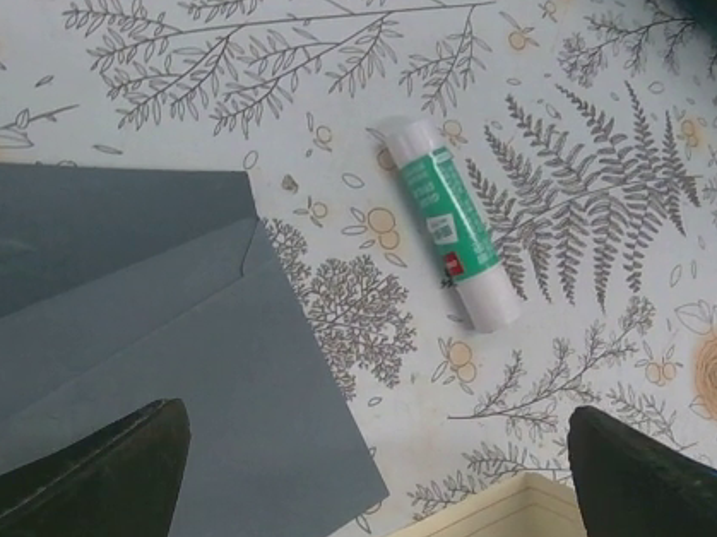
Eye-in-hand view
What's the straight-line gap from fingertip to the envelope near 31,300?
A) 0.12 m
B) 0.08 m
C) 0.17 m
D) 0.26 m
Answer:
A) 0.12 m
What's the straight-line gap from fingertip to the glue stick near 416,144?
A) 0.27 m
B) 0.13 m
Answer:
B) 0.13 m
